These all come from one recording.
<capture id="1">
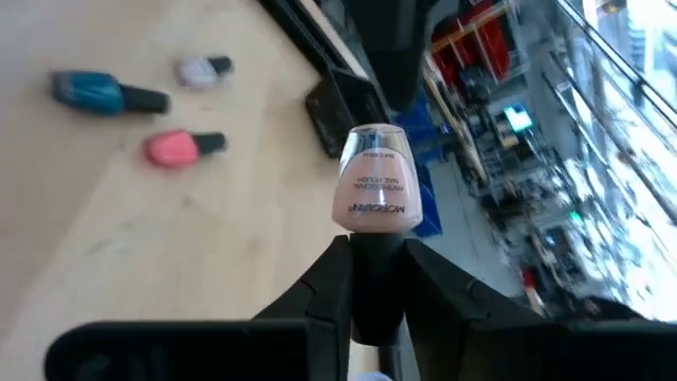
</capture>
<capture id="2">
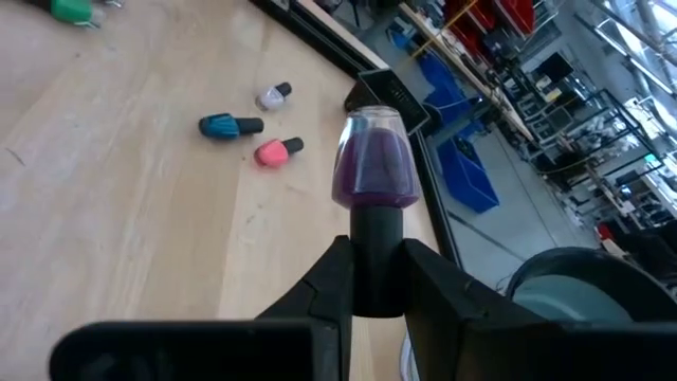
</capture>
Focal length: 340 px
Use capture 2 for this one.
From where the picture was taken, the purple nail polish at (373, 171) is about 99mm away.
